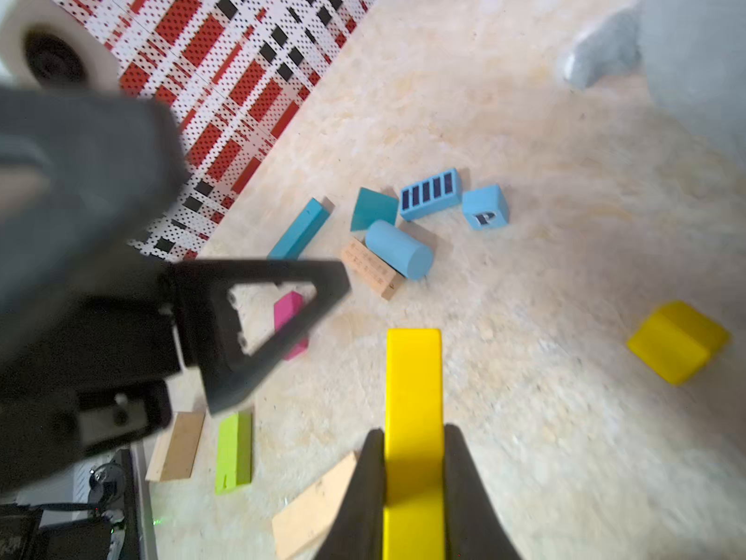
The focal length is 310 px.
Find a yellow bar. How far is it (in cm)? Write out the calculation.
Pixel: (415, 432)
Opposite edges: (384, 444), (444, 444)
Span in pixels = 444 − 384 = 60 px
Real span ≈ 1.6 cm
Depth = focal length × real span ÷ span in pixels = 310 × 1.6 ÷ 60 = 8.3 cm
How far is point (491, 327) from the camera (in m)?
0.225
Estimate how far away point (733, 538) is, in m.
0.138
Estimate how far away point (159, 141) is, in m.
0.046
